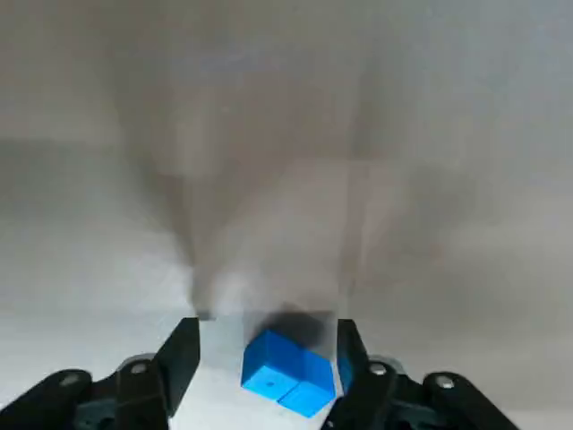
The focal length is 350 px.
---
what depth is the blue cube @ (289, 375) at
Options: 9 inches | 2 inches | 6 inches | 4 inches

6 inches

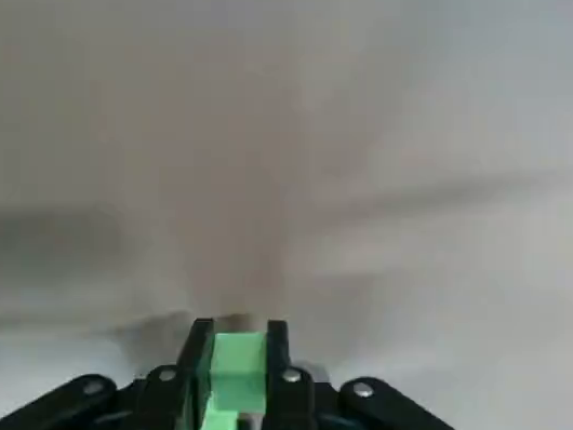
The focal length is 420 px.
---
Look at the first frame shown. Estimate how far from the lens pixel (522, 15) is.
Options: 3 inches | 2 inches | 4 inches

4 inches

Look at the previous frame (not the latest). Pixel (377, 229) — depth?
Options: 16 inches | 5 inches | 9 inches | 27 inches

5 inches

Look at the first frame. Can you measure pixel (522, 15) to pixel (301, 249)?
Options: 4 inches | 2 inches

4 inches

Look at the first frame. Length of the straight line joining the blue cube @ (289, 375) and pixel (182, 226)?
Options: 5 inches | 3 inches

3 inches

